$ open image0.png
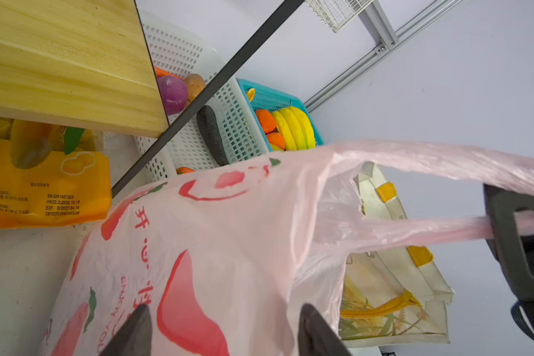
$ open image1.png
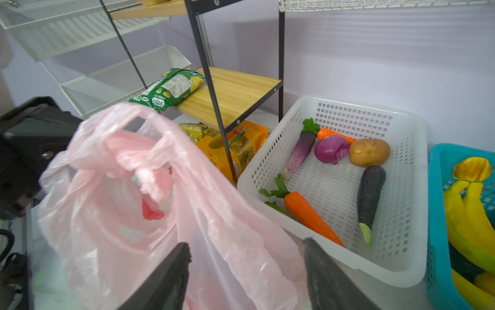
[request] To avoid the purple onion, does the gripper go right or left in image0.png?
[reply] right
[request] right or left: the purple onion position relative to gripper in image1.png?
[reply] right
